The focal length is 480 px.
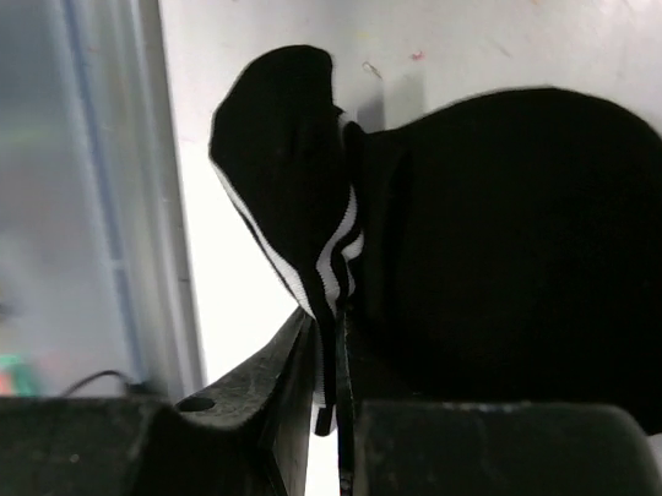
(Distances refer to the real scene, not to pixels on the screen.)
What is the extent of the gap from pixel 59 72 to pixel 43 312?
1.005ft

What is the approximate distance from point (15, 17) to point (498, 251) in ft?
1.10

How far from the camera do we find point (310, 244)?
0.386ft

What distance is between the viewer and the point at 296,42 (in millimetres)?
144

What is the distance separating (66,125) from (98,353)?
183 mm

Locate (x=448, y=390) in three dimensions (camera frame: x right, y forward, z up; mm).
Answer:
(30, 122, -36)

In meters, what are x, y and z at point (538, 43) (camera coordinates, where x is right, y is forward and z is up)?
(0.042, 0.096, 0.041)

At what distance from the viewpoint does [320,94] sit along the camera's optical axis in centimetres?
10.7

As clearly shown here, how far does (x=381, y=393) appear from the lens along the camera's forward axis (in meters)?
0.08

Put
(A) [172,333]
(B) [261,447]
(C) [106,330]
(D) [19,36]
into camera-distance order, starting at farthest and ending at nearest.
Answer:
(C) [106,330]
(D) [19,36]
(A) [172,333]
(B) [261,447]

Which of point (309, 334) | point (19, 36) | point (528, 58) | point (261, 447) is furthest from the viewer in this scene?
point (19, 36)

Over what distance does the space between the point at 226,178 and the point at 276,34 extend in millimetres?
61

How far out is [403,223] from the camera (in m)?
0.12

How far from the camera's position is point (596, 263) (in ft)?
0.31

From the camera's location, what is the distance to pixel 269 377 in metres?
0.09

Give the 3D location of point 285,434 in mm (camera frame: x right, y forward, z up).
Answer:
(-9, 93, -36)

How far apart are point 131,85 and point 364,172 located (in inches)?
5.95

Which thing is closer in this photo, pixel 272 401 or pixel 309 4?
pixel 272 401

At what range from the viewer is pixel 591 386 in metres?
0.10

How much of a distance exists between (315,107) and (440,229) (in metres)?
0.04

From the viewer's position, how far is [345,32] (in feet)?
0.43

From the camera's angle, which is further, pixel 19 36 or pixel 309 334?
pixel 19 36

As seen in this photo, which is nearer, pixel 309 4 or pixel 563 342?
pixel 563 342
